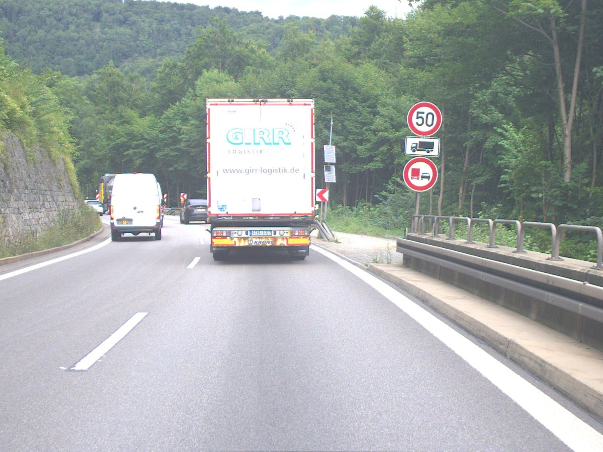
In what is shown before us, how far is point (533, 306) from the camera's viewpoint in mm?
15434

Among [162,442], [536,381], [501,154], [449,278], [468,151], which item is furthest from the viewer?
[468,151]

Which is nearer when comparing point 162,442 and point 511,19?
point 162,442

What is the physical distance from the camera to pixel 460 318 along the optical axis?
52.8 feet

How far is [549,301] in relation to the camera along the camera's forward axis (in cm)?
1397

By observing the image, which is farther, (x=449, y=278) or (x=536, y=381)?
(x=449, y=278)

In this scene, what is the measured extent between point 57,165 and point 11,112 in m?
13.9

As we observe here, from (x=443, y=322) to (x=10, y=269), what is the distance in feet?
50.1

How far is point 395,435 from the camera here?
8.53 meters

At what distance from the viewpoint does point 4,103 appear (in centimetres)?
4009

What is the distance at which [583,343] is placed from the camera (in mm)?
12544

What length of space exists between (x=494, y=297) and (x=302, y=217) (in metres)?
12.0

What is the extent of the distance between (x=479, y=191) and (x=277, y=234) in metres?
39.2

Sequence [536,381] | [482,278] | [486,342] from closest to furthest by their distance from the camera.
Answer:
[536,381] < [486,342] < [482,278]

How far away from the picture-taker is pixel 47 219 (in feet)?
145

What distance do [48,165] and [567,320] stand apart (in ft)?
124

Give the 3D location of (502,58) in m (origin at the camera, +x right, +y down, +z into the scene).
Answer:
(5.68, -4.72, 36.54)

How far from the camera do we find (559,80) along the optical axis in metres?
32.4

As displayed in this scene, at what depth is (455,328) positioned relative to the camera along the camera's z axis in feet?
50.5

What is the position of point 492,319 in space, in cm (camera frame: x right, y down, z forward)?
(218, 107, 1478)

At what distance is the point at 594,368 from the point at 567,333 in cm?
259

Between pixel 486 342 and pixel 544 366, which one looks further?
pixel 486 342

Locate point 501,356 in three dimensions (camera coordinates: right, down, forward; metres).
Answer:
(1.96, 1.27, 12.71)
